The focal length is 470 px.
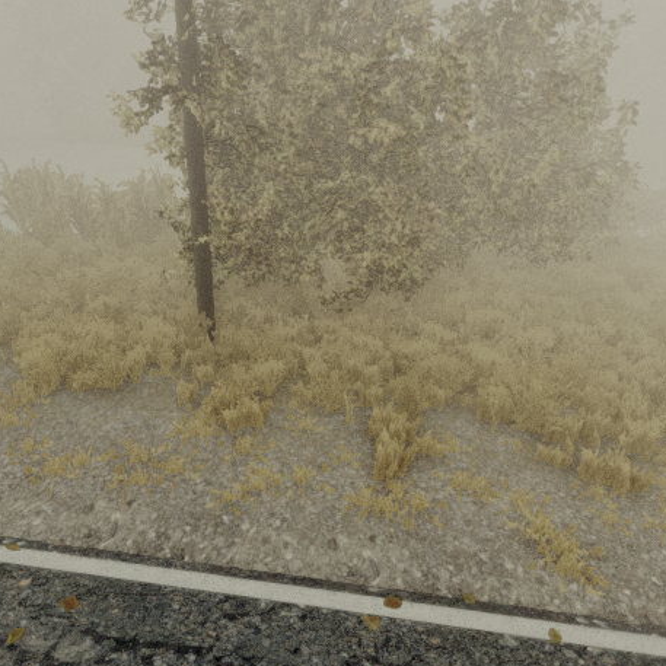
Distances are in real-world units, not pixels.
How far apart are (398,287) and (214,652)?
20.1 ft

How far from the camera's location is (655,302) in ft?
34.6

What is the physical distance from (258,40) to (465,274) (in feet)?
20.8

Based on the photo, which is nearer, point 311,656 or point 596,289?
point 311,656

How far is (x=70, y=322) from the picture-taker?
25.3 feet

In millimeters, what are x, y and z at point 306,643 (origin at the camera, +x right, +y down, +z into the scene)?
(-199, 2326, 3297)

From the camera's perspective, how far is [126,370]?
6444 millimetres

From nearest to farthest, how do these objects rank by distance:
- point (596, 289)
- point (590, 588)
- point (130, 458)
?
point (590, 588)
point (130, 458)
point (596, 289)

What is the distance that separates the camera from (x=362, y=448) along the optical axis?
566cm

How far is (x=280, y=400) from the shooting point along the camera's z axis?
255 inches

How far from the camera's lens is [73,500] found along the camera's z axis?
4541mm

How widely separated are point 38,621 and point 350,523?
2.78 m

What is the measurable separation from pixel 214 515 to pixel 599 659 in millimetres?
3408

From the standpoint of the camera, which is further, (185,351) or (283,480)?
(185,351)

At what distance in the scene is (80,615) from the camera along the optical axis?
3.31 m

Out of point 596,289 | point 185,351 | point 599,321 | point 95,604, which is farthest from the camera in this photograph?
point 596,289

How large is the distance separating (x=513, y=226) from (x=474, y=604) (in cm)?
886

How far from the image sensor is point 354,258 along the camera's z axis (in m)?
7.95

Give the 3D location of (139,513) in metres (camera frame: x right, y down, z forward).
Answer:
(-1.97, 1.84, 4.46)

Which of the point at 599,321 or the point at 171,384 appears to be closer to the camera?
the point at 171,384

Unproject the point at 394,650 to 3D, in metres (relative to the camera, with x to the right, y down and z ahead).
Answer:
(0.45, 2.36, 3.32)

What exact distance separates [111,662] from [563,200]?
9.72 m
